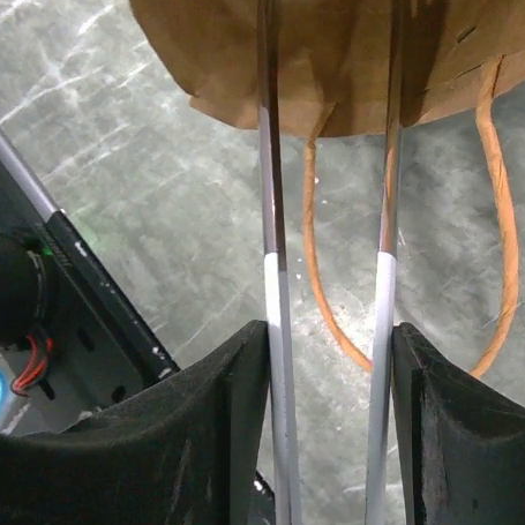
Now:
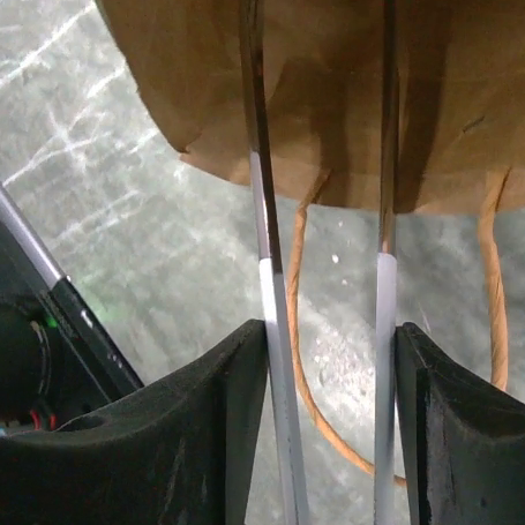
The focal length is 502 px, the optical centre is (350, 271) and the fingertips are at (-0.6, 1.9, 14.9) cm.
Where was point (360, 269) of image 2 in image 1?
[340, 189]
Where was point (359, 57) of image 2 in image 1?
out of view
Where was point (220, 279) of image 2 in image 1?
[207, 205]
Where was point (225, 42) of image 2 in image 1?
out of view
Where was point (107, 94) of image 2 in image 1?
[97, 29]
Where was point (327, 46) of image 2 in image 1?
out of view
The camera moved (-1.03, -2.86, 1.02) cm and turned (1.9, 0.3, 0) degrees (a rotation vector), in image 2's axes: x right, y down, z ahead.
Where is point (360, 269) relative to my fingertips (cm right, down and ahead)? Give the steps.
In image 1: (340, 189)
Lens distortion: small
With the camera's turn undone = (340, 189) rotated by (-1.9, -0.3, 0) degrees = (337, 206)
Disparity in y = 206 − 269 = -63 px
Pixels from centre = 206 − 271 = -65 px
Depth = (focal length × move down − pixels from centre × move ahead) / disparity = (502 × (-2.86) − (-65) × 1.02) / (-63) = (-1435.72 − (-66.3)) / (-63) = -1369.42 / (-63) = 21.7 cm
Right of the camera = (x − centre x) × depth / focal length = (360 − 350) × 21.7 / 502 = 0.4 cm
Down from the camera = (y − centre y) × depth / focal length = (269 − 271) × 21.7 / 502 = -0.1 cm
Offset = (right, down, depth) − fingertips = (0.4, -0.1, 21.7) − (-0.6, 1.9, 14.9) = (1.0, -2.0, 6.8) cm
Between the fingers? no
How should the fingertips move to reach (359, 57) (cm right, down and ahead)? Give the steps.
In image 1: out of view, so can't triangulate
Depth ≈ 20.6 cm
Right of the camera = (x − centre x) × depth / focal length = (359 − 350) × 20.6 / 502 = 0.4 cm
Down from the camera = (y − centre y) × depth / focal length = (57 − 271) × 20.6 / 502 = -8.8 cm
Offset = (right, down, depth) − fingertips = (0.4, -8.8, 20.6) − (-0.6, 1.9, 14.9) = (1.0, -10.7, 5.7) cm
Between the fingers? no
